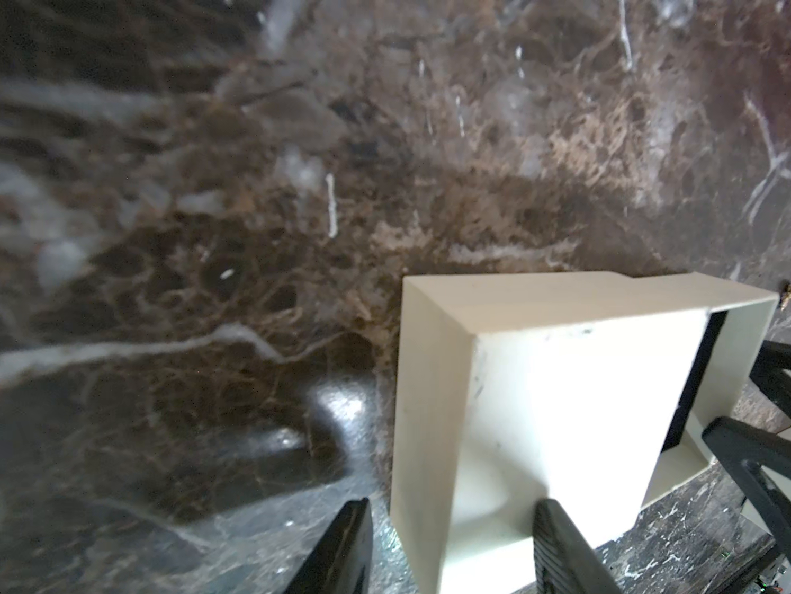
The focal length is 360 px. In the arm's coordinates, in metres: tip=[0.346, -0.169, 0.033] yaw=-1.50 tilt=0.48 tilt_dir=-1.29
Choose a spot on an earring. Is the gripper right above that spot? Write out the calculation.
Earring: pixel (788, 292)
Where the gripper would land: (449, 519)
Gap right in the image ~ 0.238 m
Gap up in the image ~ 0.017 m
Image right, in the arm's axes = (cos(yaw), sin(yaw)) = (cos(-1.50), sin(-1.50)) = (0.071, -0.997)
Image up, in the arm's axes = (-sin(yaw), cos(yaw)) = (0.997, 0.071)
Move = gap right * image right + gap up * image up = 0.238 * (0.071, -0.997) + 0.017 * (0.997, 0.071) = (0.034, -0.236) m
Goal = tip + move = (0.346, -0.169) + (0.034, -0.236) = (0.380, -0.405) m
Length of the move = sqrt(0.034**2 + (-0.236)**2) = 0.238 m
Lined up (within 0.02 m)? 0.238 >= 0.02, so no
